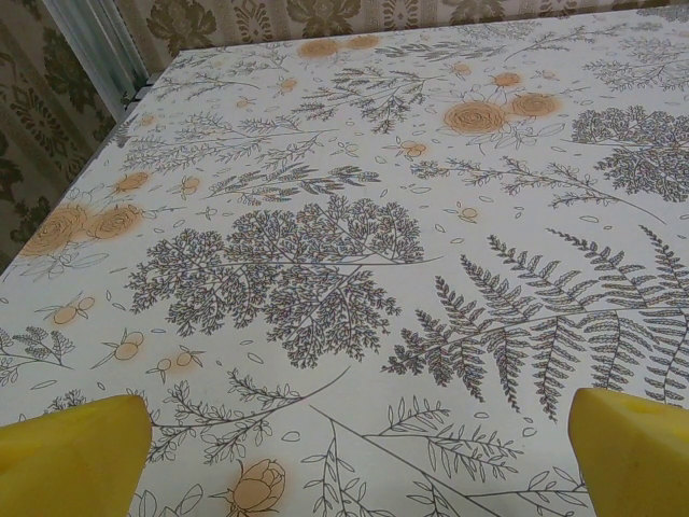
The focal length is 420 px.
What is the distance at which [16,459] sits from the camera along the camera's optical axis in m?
0.073

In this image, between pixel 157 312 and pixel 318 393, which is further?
pixel 157 312

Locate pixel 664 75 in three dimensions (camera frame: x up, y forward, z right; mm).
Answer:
(126, 285, 218)

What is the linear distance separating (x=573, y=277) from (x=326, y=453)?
0.433 feet

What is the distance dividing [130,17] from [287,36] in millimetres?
153

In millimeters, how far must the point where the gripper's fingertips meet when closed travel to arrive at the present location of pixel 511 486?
81

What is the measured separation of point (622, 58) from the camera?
307 mm

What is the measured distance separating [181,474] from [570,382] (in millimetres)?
150

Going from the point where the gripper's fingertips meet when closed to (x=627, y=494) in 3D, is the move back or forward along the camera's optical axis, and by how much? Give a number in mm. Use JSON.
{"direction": "back", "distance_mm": 19}

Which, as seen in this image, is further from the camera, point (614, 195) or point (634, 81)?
point (634, 81)

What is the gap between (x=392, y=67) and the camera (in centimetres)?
34.3

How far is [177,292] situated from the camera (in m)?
0.213

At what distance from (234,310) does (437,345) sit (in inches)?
3.79

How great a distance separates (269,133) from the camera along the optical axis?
11.83 inches

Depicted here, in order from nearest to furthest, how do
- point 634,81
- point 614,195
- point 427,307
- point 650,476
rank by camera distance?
point 650,476, point 427,307, point 614,195, point 634,81

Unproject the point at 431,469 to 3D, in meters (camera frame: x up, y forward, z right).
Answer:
(-0.073, 0.145, 0.029)

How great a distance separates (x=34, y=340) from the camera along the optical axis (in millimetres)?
205

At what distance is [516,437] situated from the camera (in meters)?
0.148

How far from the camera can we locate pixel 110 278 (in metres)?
0.226

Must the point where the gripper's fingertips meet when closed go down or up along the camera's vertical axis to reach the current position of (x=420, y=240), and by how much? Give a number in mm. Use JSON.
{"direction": "up", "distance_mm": 44}

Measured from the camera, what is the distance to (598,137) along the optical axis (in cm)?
25.1

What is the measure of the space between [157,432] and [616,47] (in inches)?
15.58

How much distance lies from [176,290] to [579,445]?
188 millimetres

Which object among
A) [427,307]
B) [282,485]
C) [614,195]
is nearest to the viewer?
[282,485]

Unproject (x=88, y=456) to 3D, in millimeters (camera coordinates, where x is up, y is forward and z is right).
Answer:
(-36, 76, -47)

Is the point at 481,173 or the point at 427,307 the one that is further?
the point at 481,173

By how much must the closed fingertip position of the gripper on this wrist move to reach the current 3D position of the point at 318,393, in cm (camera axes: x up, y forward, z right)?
(-2.0, 7.5, -1.4)
